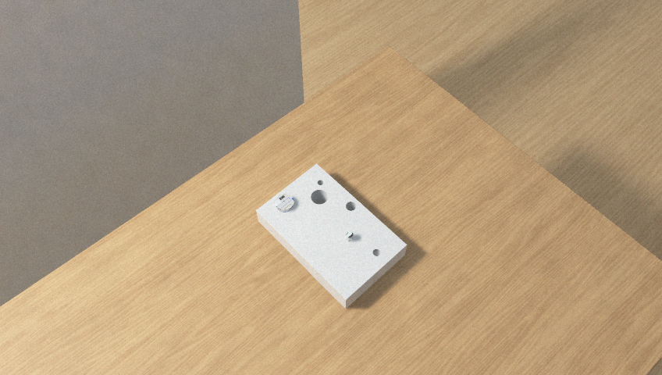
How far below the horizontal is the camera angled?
about 58°
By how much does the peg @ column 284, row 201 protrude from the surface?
about 0.8 cm
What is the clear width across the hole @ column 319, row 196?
about 2.6 cm
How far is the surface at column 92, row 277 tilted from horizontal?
about 0°
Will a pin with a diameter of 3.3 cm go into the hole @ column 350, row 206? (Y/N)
N
